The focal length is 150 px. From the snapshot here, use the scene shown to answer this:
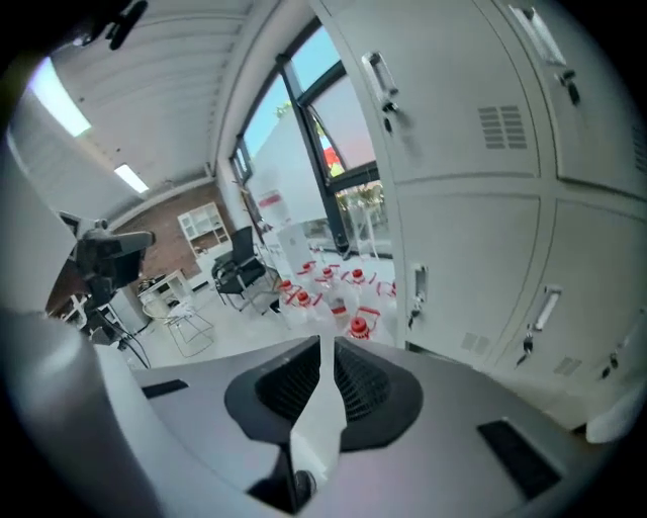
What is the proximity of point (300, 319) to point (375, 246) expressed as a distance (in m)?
0.98

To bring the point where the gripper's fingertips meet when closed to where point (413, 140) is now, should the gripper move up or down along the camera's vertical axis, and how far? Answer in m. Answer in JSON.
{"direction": "up", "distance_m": 0.283}

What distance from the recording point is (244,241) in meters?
1.85

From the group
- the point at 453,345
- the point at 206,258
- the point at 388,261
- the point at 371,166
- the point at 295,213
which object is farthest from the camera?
the point at 206,258

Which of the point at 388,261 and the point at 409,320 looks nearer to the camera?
the point at 409,320

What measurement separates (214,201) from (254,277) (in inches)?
147.10

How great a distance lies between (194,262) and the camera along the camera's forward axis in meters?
3.60

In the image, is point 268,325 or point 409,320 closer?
point 409,320

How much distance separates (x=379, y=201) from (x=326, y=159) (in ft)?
2.29

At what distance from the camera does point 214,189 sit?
12.234 ft

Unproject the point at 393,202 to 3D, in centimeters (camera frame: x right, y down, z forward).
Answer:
(15.7, -13.5, 32.0)

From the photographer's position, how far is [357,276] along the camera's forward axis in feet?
3.19

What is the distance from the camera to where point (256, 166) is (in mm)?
2331

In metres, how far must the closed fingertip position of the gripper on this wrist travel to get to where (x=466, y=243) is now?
0.33

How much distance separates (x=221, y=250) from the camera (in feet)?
12.96

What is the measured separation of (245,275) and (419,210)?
6.563ft

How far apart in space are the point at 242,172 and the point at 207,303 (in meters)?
2.97

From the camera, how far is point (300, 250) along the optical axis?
146.9 centimetres

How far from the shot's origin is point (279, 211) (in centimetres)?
133.3

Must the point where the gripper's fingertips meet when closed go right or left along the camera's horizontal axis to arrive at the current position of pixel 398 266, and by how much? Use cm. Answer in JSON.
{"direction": "right", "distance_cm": 20.6}

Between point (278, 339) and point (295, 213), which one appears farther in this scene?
point (295, 213)

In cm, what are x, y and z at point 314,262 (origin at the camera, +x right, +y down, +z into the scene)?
(-10.0, 1.0, 144.5)

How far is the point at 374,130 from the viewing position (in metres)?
0.26

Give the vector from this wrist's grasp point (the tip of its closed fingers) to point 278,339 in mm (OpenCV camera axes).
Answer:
(-440, 689, 1216)

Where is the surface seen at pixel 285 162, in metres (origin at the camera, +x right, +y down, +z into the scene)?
(-0.515, -1.283, 1.728)

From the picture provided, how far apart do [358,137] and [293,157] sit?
89.8 cm

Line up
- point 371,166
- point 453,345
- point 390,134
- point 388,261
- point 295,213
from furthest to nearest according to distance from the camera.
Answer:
point 295,213
point 388,261
point 371,166
point 453,345
point 390,134
